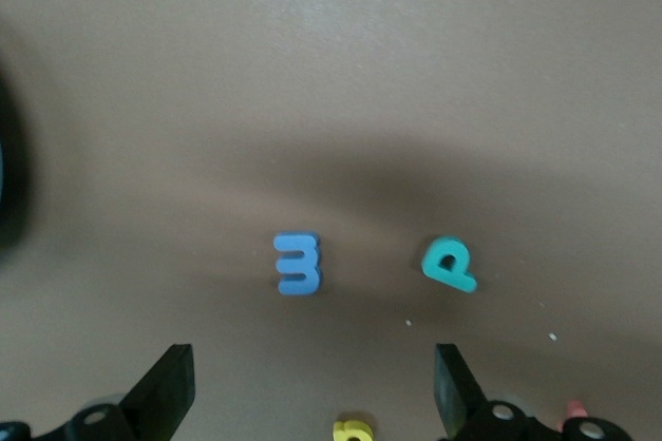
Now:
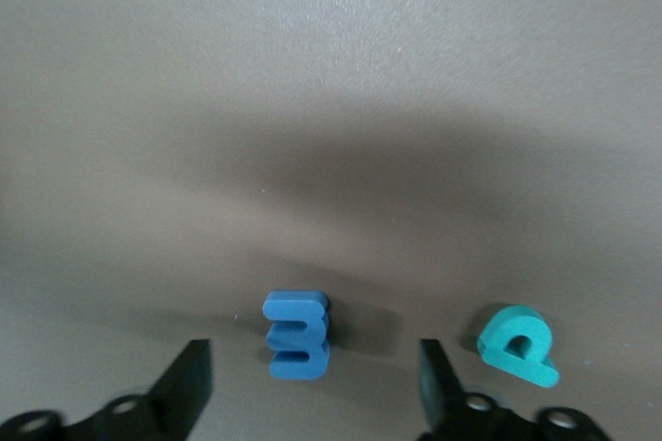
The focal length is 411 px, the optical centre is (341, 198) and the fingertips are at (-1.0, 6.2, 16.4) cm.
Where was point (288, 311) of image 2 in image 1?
[291, 244]
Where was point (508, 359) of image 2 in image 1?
[441, 272]
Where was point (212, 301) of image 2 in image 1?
[238, 241]
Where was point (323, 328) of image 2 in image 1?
[316, 256]
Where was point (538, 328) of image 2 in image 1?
[460, 249]
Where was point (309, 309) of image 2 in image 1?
[306, 242]
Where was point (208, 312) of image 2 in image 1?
[234, 253]
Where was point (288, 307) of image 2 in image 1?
[291, 241]
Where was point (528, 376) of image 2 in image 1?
[455, 284]
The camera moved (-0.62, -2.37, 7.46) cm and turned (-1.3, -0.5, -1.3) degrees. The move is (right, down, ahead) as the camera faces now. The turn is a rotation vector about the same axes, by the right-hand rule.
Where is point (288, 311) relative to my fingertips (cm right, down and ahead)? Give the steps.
In image 1: (291, 244)
Lens distortion: small
Without the rotation = (291, 244) rotated by (1.3, 0.5, 1.3) degrees = (294, 233)
Shift in y = 233 − 311 = -78 px
Pixels from centre = 233 − 198 = 35 px
Depth = (focal length × move down − pixels from centre × move ahead) ÷ shift = (411 × (-2.37) − 35 × 7.46) ÷ (-78) = (-974.07 − 261.1) ÷ (-78) = -1235.17 ÷ (-78) = 15.8 cm
Right of the camera = (x − centre x) × depth ÷ focal length = (288 − 341) × 15.8 ÷ 411 = -2.0 cm
Down from the camera = (y − centre y) × depth ÷ focal length = (311 − 198) × 15.8 ÷ 411 = 4.3 cm
From the fingertips = (right, down, depth) − fingertips = (-2.0, 4.3, 15.8) − (-1.0, 6.2, 16.4) = (-1.0, -1.9, -0.6) cm
Between the fingers? no
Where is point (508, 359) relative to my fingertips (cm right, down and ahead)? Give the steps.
In image 1: (441, 272)
Lens distortion: small
Without the rotation = (441, 272) rotated by (1.3, 0.5, 1.3) degrees = (443, 265)
Shift in y = 265 − 359 = -94 px
Pixels from centre = 265 − 198 = 67 px
Depth = (focal length × move down − pixels from centre × move ahead) ÷ shift = (411 × (-2.37) − 67 × 7.46) ÷ (-94) = (-974.07 − 499.82) ÷ (-94) = -1473.89 ÷ (-94) = 15.7 cm
Right of the camera = (x − centre x) × depth ÷ focal length = (508 − 341) × 15.7 ÷ 411 = 6.4 cm
Down from the camera = (y − centre y) × depth ÷ focal length = (359 − 198) × 15.7 ÷ 411 = 6.2 cm
From the fingertips = (right, down, depth) − fingertips = (6.4, 6.2, 15.7) − (-1.0, 6.2, 16.4) = (7.4, 0.0, -0.7) cm
Between the fingers? no
